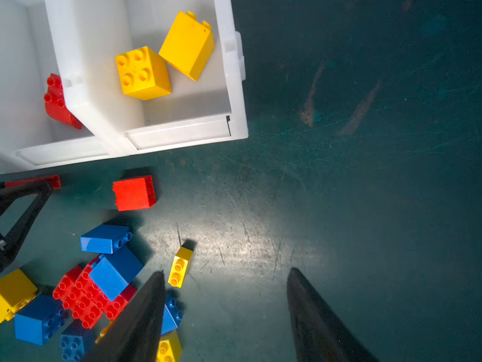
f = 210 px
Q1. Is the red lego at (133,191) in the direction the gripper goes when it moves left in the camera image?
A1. yes

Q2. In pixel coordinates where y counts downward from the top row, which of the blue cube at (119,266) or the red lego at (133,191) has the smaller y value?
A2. the red lego

